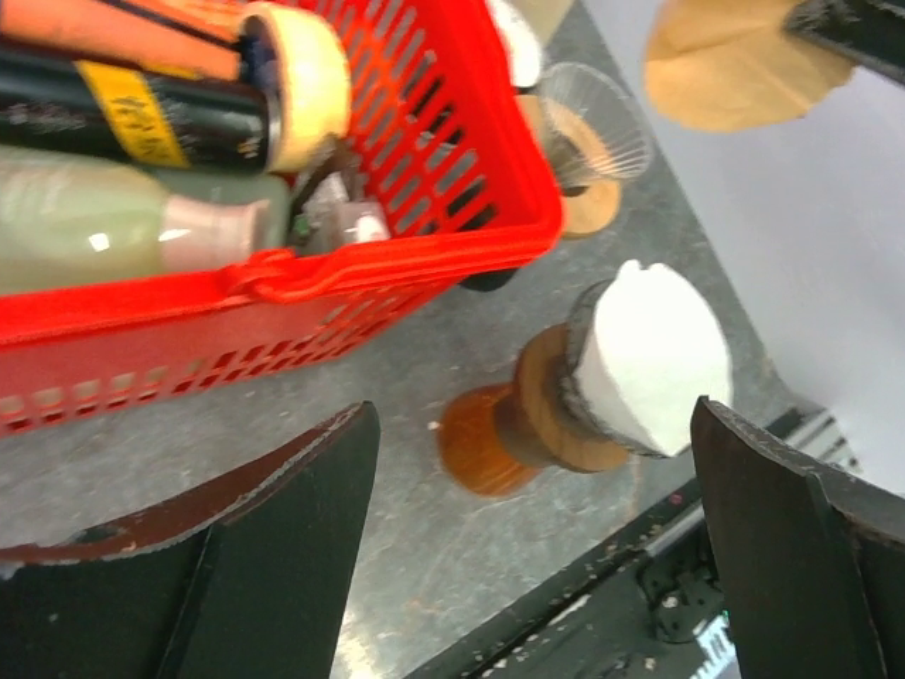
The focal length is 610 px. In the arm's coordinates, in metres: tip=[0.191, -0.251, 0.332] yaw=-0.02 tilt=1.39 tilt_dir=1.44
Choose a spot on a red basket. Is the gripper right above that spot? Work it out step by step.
Red basket: at (231, 338)
Where the gripper would land: (271, 567)
Offset right in the image: about -0.062 m
Offset up in the image: about 0.084 m
Image right, in the arm's axes = (cos(yaw), sin(yaw)) = (cos(-0.02), sin(-0.02)) = (1.000, -0.020)
Image up, in the arm's axes = (-sin(yaw), cos(yaw)) = (0.020, 1.000)
Move = offset right * image right + offset up * image up = -0.062 * (1.000, -0.020) + 0.084 * (0.020, 1.000) = (-0.060, 0.085) m
Target = tip + move = (0.191, -0.251) + (-0.060, 0.085) = (0.131, -0.166) m
Distance to move = sqrt((-0.060)^2 + 0.085^2) = 0.104 m
Lined up (within 0.02 m)? 0.104 >= 0.02, so no
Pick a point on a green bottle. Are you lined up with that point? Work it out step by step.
Green bottle: at (55, 219)
Where the gripper would land: (271, 567)
Offset right in the image: about -0.148 m
Offset up in the image: about 0.132 m
Image right, in the arm's axes = (cos(yaw), sin(yaw)) = (cos(-0.02), sin(-0.02)) = (1.000, -0.020)
Image up, in the arm's axes = (-sin(yaw), cos(yaw)) = (0.020, 1.000)
Move = offset right * image right + offset up * image up = -0.148 * (1.000, -0.020) + 0.132 * (0.020, 1.000) = (-0.145, 0.135) m
Target = tip + move = (0.191, -0.251) + (-0.145, 0.135) = (0.046, -0.116) m
Distance to move = sqrt((-0.145)^2 + 0.135^2) = 0.198 m
Lined up (within 0.02 m)? 0.198 >= 0.02, so no
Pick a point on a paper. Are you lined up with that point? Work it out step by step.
Paper: at (738, 77)
Where the gripper would land: (271, 567)
Offset right in the image: about 0.121 m
Offset up in the image: about 0.206 m
Image right, in the arm's axes = (cos(yaw), sin(yaw)) = (cos(-0.02), sin(-0.02)) = (1.000, -0.020)
Image up, in the arm's axes = (-sin(yaw), cos(yaw)) = (0.020, 1.000)
Move = offset right * image right + offset up * image up = 0.121 * (1.000, -0.020) + 0.206 * (0.020, 1.000) = (0.125, 0.204) m
Target = tip + move = (0.191, -0.251) + (0.125, 0.204) = (0.316, -0.047) m
Distance to move = sqrt(0.125^2 + 0.204^2) = 0.239 m
Lined up (within 0.02 m)? 0.239 >= 0.02, so no
